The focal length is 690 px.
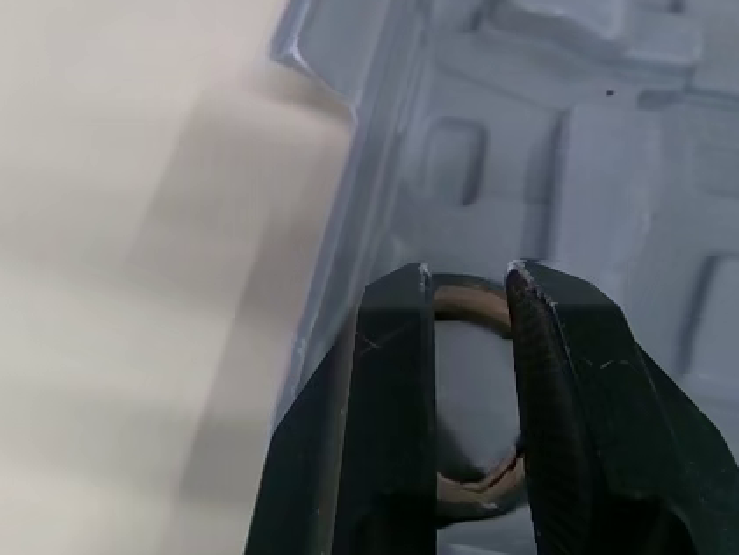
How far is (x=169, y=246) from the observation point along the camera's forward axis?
5.55 inches

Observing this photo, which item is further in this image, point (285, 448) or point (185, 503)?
point (185, 503)

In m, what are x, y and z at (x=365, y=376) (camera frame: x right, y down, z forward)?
(0.000, 0.010, 0.069)

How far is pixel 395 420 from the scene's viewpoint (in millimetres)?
64

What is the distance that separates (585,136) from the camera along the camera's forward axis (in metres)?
0.14

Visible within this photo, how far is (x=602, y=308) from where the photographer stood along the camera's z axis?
0.07 m

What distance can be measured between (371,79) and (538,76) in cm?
4.1

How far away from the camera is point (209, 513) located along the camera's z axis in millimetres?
119

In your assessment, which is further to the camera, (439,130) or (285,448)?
(439,130)

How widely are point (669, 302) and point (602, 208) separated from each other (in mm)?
22

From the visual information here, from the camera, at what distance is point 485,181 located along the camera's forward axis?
14.2 centimetres

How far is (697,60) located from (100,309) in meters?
0.14

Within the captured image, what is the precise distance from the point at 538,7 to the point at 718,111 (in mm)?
48

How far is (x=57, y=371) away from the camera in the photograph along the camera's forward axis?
0.13m

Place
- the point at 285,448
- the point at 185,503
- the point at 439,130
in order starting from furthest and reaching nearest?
1. the point at 439,130
2. the point at 185,503
3. the point at 285,448

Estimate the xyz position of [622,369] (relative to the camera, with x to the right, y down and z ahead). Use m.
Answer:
(0.025, 0.009, 0.068)

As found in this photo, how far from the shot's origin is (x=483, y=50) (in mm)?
156

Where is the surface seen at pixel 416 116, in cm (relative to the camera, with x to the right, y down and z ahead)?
(1.0, -3.5, 14.7)

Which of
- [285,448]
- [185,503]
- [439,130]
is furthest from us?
[439,130]

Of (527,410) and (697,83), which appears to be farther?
(697,83)

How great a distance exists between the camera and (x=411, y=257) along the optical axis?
5.23 inches

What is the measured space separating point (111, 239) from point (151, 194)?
1.3cm

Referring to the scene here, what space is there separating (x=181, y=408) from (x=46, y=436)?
24 mm
